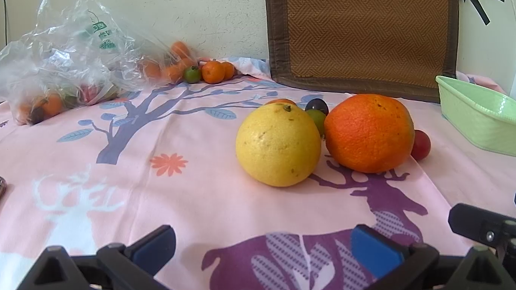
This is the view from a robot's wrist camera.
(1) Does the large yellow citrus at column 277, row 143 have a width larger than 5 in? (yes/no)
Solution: No
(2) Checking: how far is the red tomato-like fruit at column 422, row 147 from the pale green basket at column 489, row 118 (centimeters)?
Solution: I get 11.9 cm.
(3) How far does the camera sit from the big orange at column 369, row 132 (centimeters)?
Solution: The camera is 19.4 cm from the big orange at column 369, row 132.
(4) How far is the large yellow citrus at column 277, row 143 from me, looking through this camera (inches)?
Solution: The camera is 7.3 in from the large yellow citrus at column 277, row 143.
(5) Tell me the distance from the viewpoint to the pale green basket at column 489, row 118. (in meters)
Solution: About 0.250 m from the camera.
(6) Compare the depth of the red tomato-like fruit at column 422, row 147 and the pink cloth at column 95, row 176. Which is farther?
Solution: The red tomato-like fruit lies farther out.
